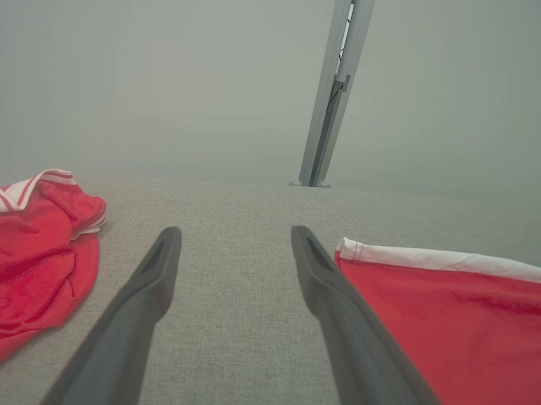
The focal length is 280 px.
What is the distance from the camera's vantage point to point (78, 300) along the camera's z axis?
8.14 inches

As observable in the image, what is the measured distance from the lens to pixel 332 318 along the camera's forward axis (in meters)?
0.075

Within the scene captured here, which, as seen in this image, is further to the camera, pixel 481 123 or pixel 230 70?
pixel 481 123

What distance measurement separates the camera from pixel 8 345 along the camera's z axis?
0.167 m

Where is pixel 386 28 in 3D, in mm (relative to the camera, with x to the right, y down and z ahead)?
(234, -354, 578)

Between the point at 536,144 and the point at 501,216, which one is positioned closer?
the point at 501,216

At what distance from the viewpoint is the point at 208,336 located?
20.7 cm

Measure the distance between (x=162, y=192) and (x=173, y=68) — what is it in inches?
13.49

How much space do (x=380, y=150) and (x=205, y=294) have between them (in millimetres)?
626

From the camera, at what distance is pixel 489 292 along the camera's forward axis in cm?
25.3

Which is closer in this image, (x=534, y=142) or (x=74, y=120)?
(x=74, y=120)

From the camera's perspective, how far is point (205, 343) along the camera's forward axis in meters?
0.202

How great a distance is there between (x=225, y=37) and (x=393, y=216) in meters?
0.464

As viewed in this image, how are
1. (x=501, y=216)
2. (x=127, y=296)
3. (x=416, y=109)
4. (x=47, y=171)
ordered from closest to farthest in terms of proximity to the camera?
(x=127, y=296) < (x=47, y=171) < (x=501, y=216) < (x=416, y=109)

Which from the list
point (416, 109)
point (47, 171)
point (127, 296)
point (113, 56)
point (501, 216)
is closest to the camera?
point (127, 296)

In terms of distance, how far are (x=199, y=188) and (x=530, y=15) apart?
744mm

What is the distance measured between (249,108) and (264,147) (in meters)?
0.102

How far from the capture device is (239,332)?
0.698ft

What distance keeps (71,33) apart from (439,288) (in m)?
0.739

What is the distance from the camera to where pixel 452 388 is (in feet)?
0.632

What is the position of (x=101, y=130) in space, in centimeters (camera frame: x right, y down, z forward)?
(-40.9, -17.4, 63.0)

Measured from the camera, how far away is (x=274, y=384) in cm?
18.8

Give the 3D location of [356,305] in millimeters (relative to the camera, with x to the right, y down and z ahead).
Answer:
(21, 26, 74)
